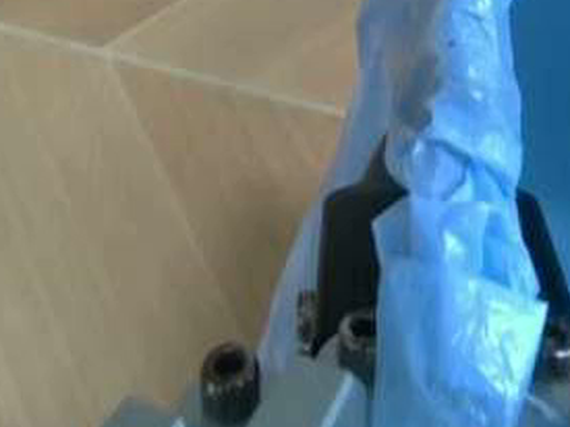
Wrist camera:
How far is the point at column 297, row 112 to the point at column 473, row 293? [metres] No need to be exact.
=> Approximately 0.43 m.
From where this photo was taken, how far away is the point at column 477, row 11? [metres] No need to be exact.
=> Approximately 0.09 m.
distance from camera to the point at column 297, row 112? [metres] No need to be exact.
=> Approximately 0.51 m.
From the camera's viewpoint, is the point at column 473, row 293 closer in than the point at column 249, row 123?
=> Yep.
Work out how far the point at column 500, row 123 is from the camera's viewpoint. [metres] No need to be exact.
=> Approximately 0.09 m.
Depth reading at the point at column 96, row 92? [metres] No need to be exact.
=> Approximately 0.52 m.
